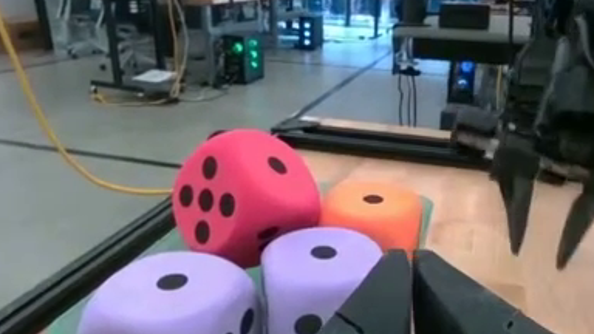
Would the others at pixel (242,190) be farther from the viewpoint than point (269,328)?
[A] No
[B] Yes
[B] Yes
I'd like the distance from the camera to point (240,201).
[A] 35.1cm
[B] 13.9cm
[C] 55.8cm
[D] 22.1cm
[A] 35.1cm
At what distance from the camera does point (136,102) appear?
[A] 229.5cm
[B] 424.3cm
[B] 424.3cm
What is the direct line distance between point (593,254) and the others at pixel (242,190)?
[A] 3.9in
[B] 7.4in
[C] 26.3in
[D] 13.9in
[D] 13.9in
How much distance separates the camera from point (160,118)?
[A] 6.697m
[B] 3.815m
[B] 3.815m
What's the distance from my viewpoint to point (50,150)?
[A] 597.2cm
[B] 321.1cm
[B] 321.1cm
